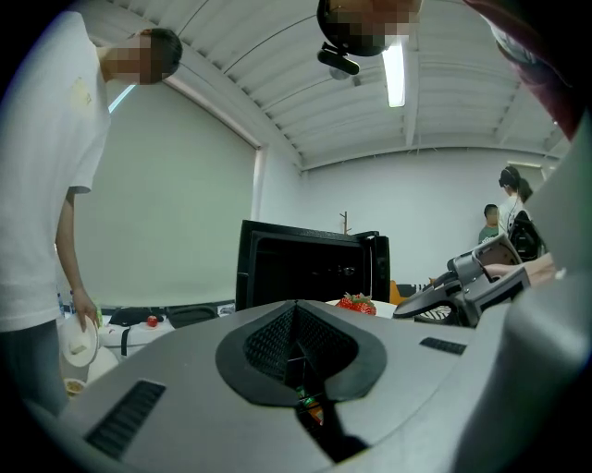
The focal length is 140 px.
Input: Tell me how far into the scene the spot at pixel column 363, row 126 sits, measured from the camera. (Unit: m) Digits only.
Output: 1.732
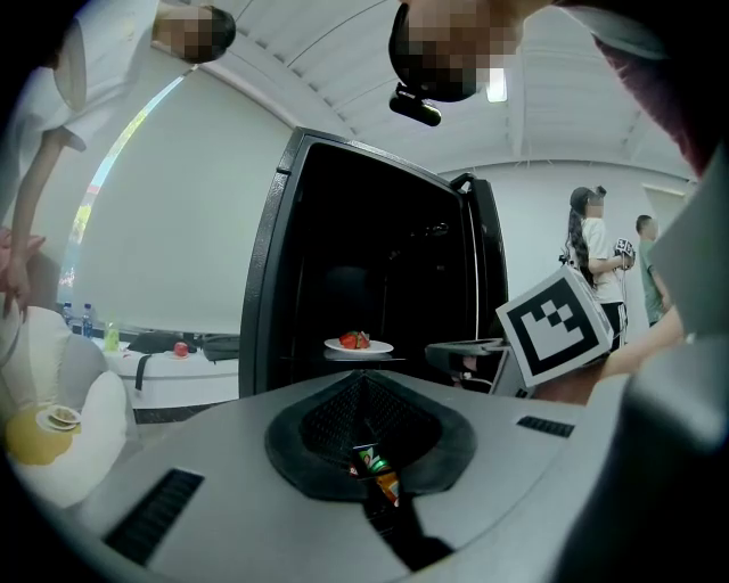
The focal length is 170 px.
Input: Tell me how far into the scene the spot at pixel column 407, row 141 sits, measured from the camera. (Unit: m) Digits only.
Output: 1.867
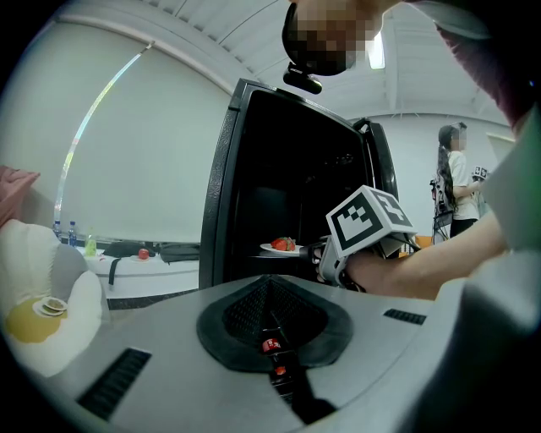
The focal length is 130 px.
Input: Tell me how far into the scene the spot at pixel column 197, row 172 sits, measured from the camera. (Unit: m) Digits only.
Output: 1.154
